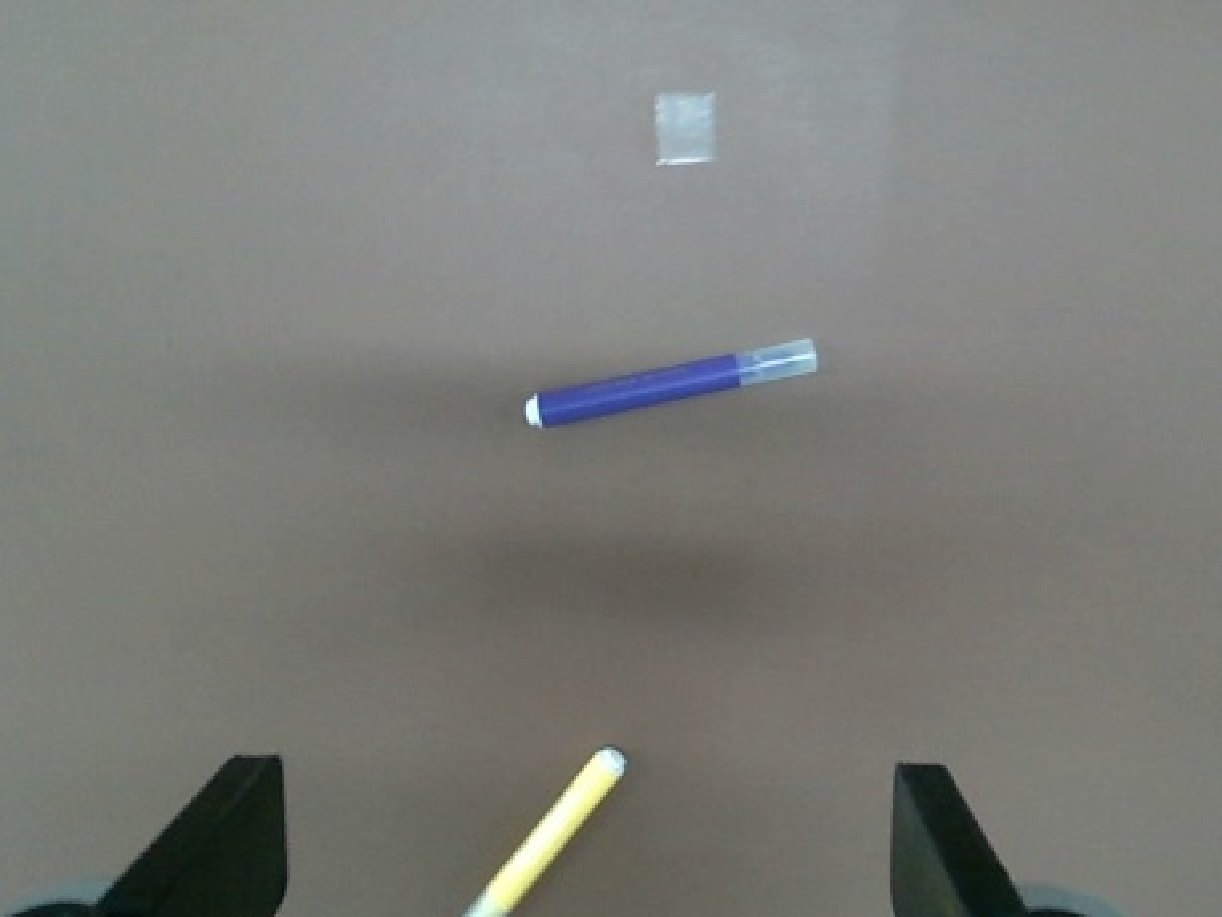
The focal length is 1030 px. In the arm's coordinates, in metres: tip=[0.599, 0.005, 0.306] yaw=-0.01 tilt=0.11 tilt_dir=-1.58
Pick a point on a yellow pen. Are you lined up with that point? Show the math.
Yellow pen: pixel (604, 769)
Where the gripper would land: (633, 397)
Gap right in the picture ≈ -0.018 m
Gap up in the picture ≈ -0.179 m
Picture right, in the arm's axes = (cos(yaw), sin(yaw)) = (cos(-0.01), sin(-0.01)) = (1.000, -0.010)
Picture up, in the arm's axes = (-sin(yaw), cos(yaw)) = (0.010, 1.000)
Move = gap right · picture right + gap up · picture up = -0.018 · (1.000, -0.010) + (-0.179) · (0.010, 1.000) = (-0.020, -0.179) m
Goal = tip + move = (0.599, 0.005) + (-0.020, -0.179) = (0.579, -0.174) m
Length of the move = √((-0.020)² + (-0.179)²) = 0.180 m
Lined up (within 0.02 m)? 0.180 ≥ 0.02, so no
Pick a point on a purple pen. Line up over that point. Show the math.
Purple pen: pixel (729, 370)
Where the gripper would land: (633, 397)
Gap right in the picture ≈ 0.044 m
Gap up in the picture ≈ 0.011 m
Picture right, in the arm's axes = (cos(yaw), sin(yaw)) = (cos(-0.01), sin(-0.01)) = (1.000, -0.010)
Picture up, in the arm's axes = (-sin(yaw), cos(yaw)) = (0.010, 1.000)
Move = gap right · picture right + gap up · picture up = 0.044 · (1.000, -0.010) + 0.011 · (0.010, 1.000) = (0.044, 0.011) m
Goal = tip + move = (0.599, 0.005) + (0.044, 0.011) = (0.643, 0.016) m
Length of the move = √(0.044² + 0.011²) = 0.045 m
Lined up before the move (within 0.02 m)? 0.045 ≥ 0.02, so no
